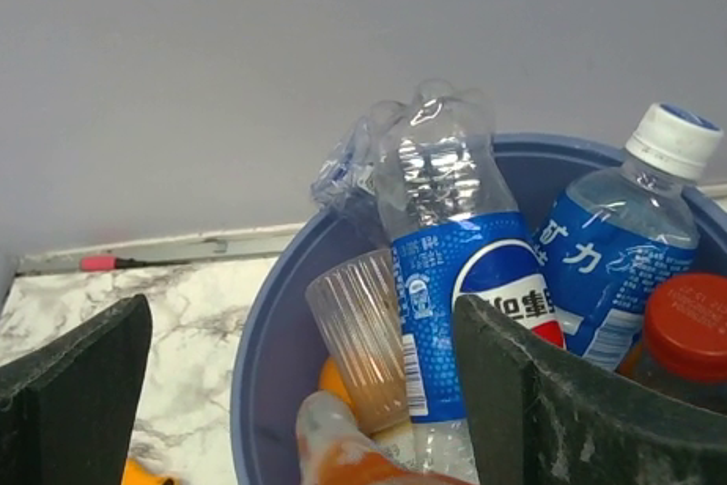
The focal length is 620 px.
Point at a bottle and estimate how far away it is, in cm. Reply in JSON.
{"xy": [620, 232], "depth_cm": 24.7}
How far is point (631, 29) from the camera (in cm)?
42.1
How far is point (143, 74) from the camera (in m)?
0.528
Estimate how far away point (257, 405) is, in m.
0.314
